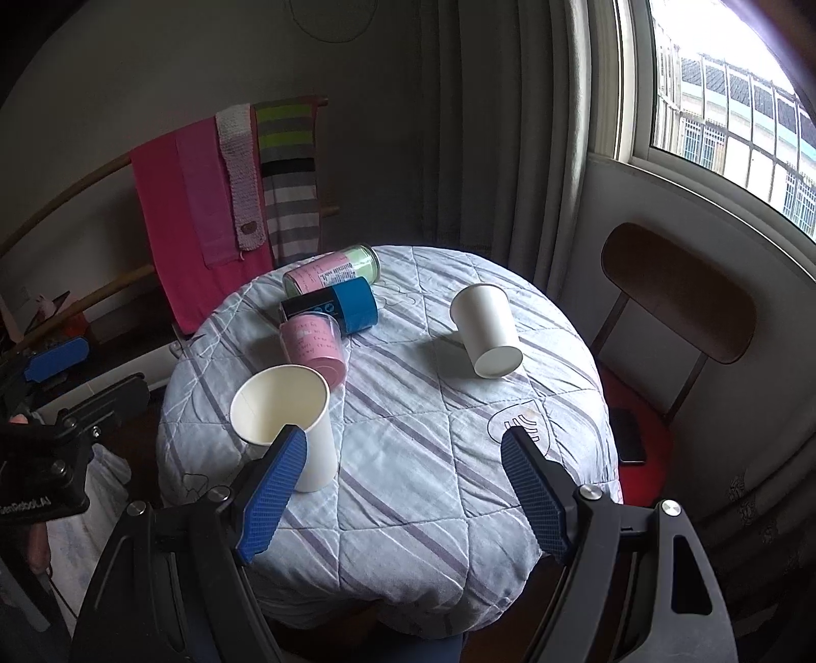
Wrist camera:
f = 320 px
Q1. If I put my fingers on the right side of the paper cup near (480, 309), from the camera's view, are they between the paper cup near (480, 309) and the pink cup near (310, 337)?
A1. No

Q2. If a sheet were pulled sideways across the picture so it covered the paper cup near (480, 309) before the pink cup near (310, 337), which side would it come from, left or right?
A2. Right

